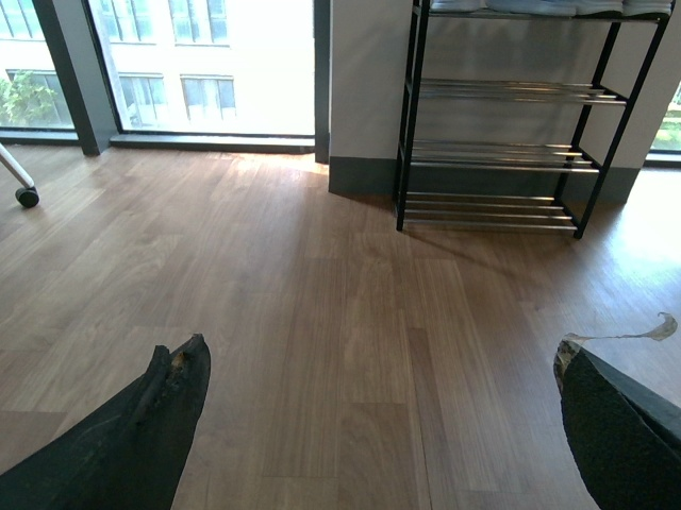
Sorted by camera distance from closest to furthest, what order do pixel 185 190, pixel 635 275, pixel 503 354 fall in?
pixel 503 354
pixel 635 275
pixel 185 190

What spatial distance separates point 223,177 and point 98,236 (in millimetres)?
464

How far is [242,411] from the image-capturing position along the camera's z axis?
0.670 metres

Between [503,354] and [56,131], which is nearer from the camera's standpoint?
[503,354]

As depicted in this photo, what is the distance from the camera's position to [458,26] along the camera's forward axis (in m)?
1.088

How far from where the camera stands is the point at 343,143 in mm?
1289

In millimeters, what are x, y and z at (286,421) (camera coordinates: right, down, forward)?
(-82, 249, 656)

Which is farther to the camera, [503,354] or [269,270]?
[269,270]

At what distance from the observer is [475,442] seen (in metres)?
0.627

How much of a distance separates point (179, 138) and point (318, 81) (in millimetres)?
655

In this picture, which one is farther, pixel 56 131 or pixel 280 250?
pixel 56 131

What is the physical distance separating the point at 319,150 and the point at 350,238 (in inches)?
23.72

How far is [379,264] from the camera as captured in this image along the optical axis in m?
1.007

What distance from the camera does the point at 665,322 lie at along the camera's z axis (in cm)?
83.7

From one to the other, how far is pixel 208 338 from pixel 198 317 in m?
0.069

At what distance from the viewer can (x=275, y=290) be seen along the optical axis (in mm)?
920

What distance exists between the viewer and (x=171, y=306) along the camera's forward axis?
0.878 meters

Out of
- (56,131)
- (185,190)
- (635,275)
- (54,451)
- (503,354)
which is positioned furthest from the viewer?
(56,131)

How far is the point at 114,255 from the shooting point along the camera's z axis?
105.0cm

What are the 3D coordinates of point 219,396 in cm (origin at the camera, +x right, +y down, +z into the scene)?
(-19.6, 22.3, 69.1)

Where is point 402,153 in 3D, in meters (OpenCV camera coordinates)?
(0.172, -0.294, 1.159)

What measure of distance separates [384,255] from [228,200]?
556 millimetres

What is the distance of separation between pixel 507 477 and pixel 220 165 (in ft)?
4.447
